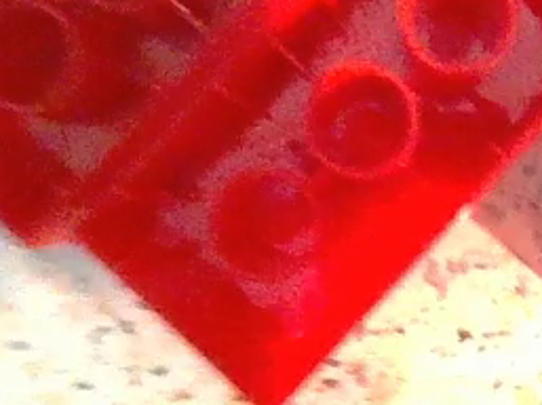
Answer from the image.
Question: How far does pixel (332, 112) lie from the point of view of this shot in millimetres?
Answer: around 94 mm

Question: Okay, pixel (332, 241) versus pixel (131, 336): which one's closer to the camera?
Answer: pixel (332, 241)

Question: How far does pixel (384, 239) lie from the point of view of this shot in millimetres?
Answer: around 93 mm

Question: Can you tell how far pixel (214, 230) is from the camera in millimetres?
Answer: around 95 mm

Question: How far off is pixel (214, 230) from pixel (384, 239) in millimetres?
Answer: around 19 mm

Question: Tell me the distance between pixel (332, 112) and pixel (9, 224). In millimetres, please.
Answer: around 38 mm

